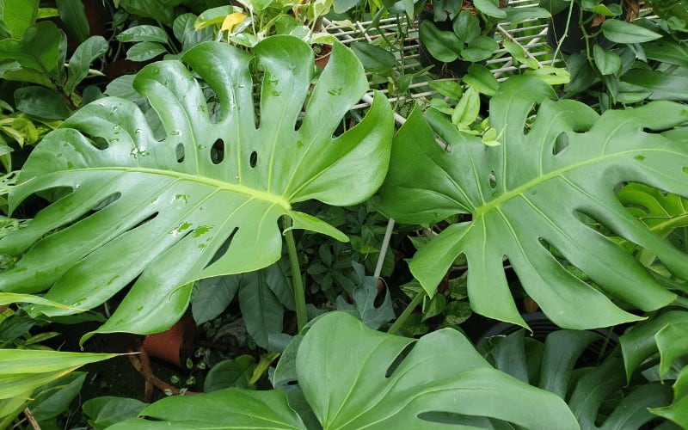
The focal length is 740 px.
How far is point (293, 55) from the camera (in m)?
0.910
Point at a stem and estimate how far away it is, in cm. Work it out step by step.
Pixel: (296, 276)
Opposite edges: (286, 218), (303, 328)
Span in the image = √((303 - 286)² + (328 - 218)²) = 111 px
Actual span ≈ 14.9 cm
Distance = focal length · actual span / span in the image = 740 · 14.9 / 111 = 99.3 cm
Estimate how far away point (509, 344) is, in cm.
88.6
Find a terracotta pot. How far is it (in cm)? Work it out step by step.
Pixel: (173, 342)
Opposite edges: (149, 354), (196, 329)
Span in the image = √((196 - 149)² + (354 - 329)²) = 53 px
Actual span ≈ 9.3 cm
Distance = focal length · actual span / span in the image = 740 · 9.3 / 53 = 129.8 cm
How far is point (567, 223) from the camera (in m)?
0.848
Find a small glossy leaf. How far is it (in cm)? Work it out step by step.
Pixel: (84, 60)
Opposite edges: (64, 90), (101, 36)
Span in the image = √((101 - 64)² + (90 - 36)²) = 65 px
Actual span ≈ 10.8 cm
Distance = focal length · actual span / span in the image = 740 · 10.8 / 65 = 123.0 cm
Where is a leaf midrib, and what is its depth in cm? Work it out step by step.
Pixel: (203, 181)
Opposite edges: (69, 171), (287, 200)
Span in the image = √((287 - 69)² + (200 - 171)²) = 220 px
Actual span ≈ 27.1 cm
Distance = focal length · actual span / span in the image = 740 · 27.1 / 220 = 91.2 cm
